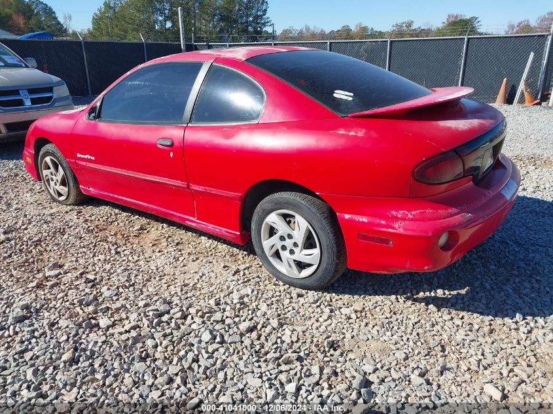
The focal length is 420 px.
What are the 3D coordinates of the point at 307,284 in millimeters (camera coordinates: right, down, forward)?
(216, 532, 2912)

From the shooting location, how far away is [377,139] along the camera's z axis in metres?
2.43

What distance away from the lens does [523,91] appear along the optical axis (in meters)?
12.4

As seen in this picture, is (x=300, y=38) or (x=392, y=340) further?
(x=300, y=38)

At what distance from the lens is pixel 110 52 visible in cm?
1638

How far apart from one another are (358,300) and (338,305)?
0.16 meters

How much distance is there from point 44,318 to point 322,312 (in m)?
1.82

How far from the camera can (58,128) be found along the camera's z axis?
4379 millimetres

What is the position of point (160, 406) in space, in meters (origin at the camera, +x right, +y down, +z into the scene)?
(-0.57, 0.98, 2.08)

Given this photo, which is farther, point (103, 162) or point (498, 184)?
point (103, 162)

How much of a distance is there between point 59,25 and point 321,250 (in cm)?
9103

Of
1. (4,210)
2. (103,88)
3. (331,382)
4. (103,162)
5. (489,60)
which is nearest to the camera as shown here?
(331,382)

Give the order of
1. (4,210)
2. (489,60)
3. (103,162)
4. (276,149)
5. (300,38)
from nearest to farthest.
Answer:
(276,149)
(103,162)
(4,210)
(489,60)
(300,38)

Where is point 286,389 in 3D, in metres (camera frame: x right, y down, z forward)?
(0.05, 0.93, 2.15)

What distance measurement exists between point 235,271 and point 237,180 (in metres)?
0.75

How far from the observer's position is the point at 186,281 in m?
3.15

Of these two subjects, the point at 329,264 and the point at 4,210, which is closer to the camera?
the point at 329,264

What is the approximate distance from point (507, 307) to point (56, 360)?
2.76 m

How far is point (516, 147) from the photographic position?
655 centimetres

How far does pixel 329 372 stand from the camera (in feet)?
7.38

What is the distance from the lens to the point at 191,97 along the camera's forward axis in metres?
3.32

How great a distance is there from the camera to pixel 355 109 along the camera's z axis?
273 centimetres

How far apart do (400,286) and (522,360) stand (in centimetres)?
90
